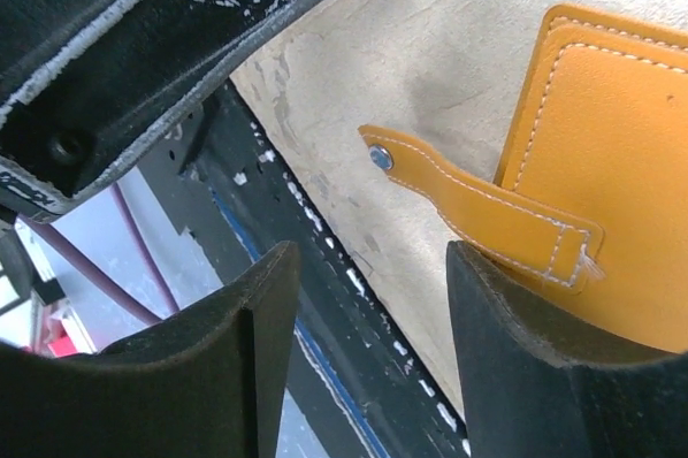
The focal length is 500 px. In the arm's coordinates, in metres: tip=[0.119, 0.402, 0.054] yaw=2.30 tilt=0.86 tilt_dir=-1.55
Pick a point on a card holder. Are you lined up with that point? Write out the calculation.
Card holder: pixel (664, 210)
Spot straight below the gripper: (454, 205)
Gap right in the image ≈ 0.069 m
Gap up in the image ≈ 0.024 m
Image right, in the arm's axes = (cos(yaw), sin(yaw)) = (cos(2.30), sin(2.30)) = (-0.666, 0.746)
Image up, in the arm's axes = (-sin(yaw), cos(yaw)) = (-0.746, -0.666)
Move = gap right × image right + gap up × image up = 0.069 × (-0.666, 0.746) + 0.024 × (-0.746, -0.666) = (-0.064, 0.035) m
New position = tip + move = (0.119, 0.402) + (-0.064, 0.035) = (0.055, 0.437) m
Length of the move = √((-0.064)² + 0.035²) = 0.073 m
Lined up (within 0.02 m)? 0.073 ≥ 0.02, so no
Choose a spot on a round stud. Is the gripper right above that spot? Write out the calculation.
Round stud: pixel (380, 154)
Spot straight below the gripper: (454, 205)
Gap right in the image ≈ -0.013 m
Gap up in the image ≈ 0.023 m
Image right, in the arm's axes = (cos(yaw), sin(yaw)) = (cos(2.30), sin(2.30)) = (-0.666, 0.746)
Image up, in the arm's axes = (-sin(yaw), cos(yaw)) = (-0.746, -0.666)
Move = gap right × image right + gap up × image up = -0.013 × (-0.666, 0.746) + 0.023 × (-0.746, -0.666) = (-0.008, -0.025) m
New position = tip + move = (0.119, 0.402) + (-0.008, -0.025) = (0.111, 0.377) m
Length of the move = √((-0.008)² + (-0.025)²) = 0.026 m
Lined up (within 0.02 m)? 0.026 ≥ 0.02, so no
